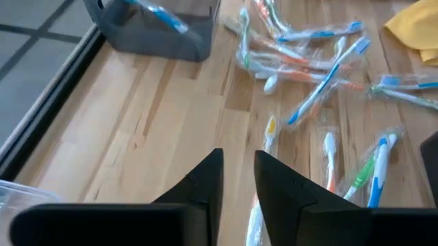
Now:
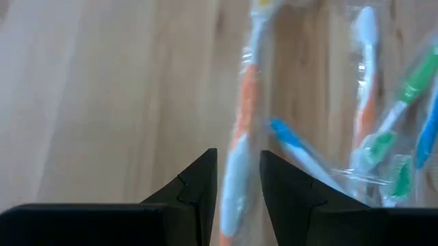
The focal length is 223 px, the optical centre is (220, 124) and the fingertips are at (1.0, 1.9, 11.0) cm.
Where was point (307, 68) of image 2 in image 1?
[296, 165]
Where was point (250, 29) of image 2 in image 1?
[265, 142]
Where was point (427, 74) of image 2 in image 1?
[368, 171]
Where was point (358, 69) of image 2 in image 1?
[325, 166]
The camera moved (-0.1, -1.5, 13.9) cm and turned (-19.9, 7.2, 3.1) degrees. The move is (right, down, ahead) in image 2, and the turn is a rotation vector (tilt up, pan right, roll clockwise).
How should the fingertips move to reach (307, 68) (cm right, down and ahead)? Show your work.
Match in image 1: (296, 165)
Lens distortion: small
Without the rotation = (296, 165) rotated by (19.9, -7.2, -3.1) degrees = (266, 83)
Shift in x = 266 - 307 = -41 px
Pixels from centre = 266 - 220 = 46 px
Depth = (focal length * move right - pixels from centre * move ahead) / shift = (223 * (-0.1) - 46 * 13.9) / (-41) = (-22.3 - 639.4) / (-41) = -661.7 / (-41) = 16.1 cm
Right of the camera = (x - centre x) * depth / focal length = (307 - 220) * 16.1 / 223 = 6.3 cm
Down from the camera = (y - centre y) * depth / focal length = (68 - 124) * 16.1 / 223 = -4.0 cm
Offset = (right, down, depth) - fingertips = (6.3, -4.0, 16.1) - (1.0, 1.9, 11.0) = (5.3, -5.9, 5.1) cm
Between the fingers? no
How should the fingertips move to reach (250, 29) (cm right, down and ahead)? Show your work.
Match in image 1: (265, 142)
Lens distortion: small
Without the rotation = (265, 142) rotated by (19.9, -7.2, -3.1) degrees = (236, 62)
Shift in y = 62 - 29 = 33 px
Pixels from centre = 62 - 124 = -62 px
Depth = (focal length * move down - pixels from centre * move ahead) / shift = (223 * (-1.5) - (-62) * 13.9) / 33 = (-334.5 - (-861.8)) / 33 = 527.3 / 33 = 16.0 cm
Right of the camera = (x - centre x) * depth / focal length = (250 - 220) * 16.0 / 223 = 2.2 cm
Down from the camera = (y - centre y) * depth / focal length = (29 - 124) * 16.0 / 223 = -6.8 cm
Offset = (right, down, depth) - fingertips = (2.2, -6.8, 16.0) - (1.0, 1.9, 11.0) = (1.2, -8.7, 5.0) cm
Between the fingers? no
